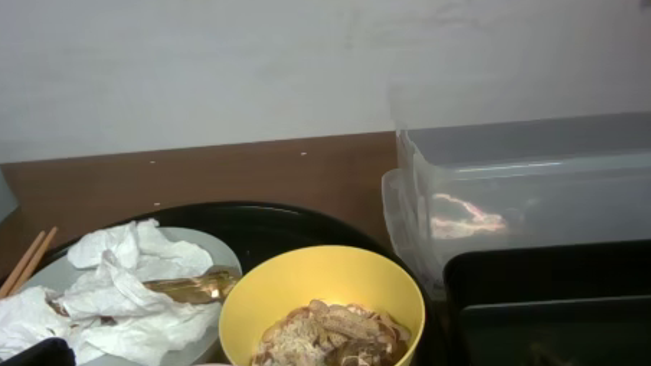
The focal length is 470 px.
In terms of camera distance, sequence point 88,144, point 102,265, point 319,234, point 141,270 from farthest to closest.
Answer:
1. point 88,144
2. point 319,234
3. point 141,270
4. point 102,265

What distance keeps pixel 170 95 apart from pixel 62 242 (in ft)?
0.781

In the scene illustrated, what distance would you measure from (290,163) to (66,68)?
31.9 centimetres

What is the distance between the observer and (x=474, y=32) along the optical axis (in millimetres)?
568

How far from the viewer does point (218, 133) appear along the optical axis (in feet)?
2.066

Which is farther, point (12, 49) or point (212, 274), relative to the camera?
point (12, 49)

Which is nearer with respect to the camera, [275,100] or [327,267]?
[327,267]

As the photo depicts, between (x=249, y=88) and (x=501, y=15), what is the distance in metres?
0.313

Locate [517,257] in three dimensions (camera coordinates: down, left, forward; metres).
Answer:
(0.049, -0.125, 0.313)

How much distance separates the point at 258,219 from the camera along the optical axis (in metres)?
0.436

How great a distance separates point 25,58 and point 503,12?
1.951 feet

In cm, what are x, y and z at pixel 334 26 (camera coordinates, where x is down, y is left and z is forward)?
(-18.6, -1.0, 56.4)

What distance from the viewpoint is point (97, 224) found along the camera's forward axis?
482 millimetres

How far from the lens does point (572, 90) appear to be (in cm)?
60.1

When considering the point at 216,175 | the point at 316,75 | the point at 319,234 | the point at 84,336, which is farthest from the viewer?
the point at 316,75

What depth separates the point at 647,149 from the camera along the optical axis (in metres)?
0.501

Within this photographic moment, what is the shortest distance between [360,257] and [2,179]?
44.3cm

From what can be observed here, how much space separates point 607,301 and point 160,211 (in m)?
0.377

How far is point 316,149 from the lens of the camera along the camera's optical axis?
594mm

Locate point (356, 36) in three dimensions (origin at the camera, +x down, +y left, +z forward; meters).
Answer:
(-0.176, -0.036, 0.570)

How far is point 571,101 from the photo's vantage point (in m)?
0.608

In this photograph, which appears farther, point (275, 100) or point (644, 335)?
point (275, 100)

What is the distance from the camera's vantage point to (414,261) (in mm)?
366
